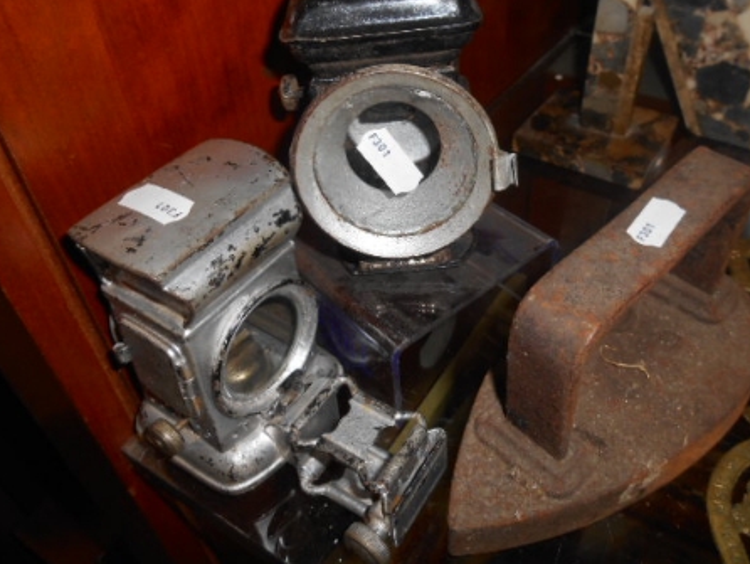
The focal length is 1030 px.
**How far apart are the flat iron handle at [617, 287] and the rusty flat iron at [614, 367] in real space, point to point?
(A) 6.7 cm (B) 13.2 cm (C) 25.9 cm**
(A) 6.7 cm

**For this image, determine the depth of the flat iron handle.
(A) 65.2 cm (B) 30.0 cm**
(B) 30.0 cm

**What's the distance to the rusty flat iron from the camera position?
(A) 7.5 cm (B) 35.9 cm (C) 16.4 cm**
(B) 35.9 cm

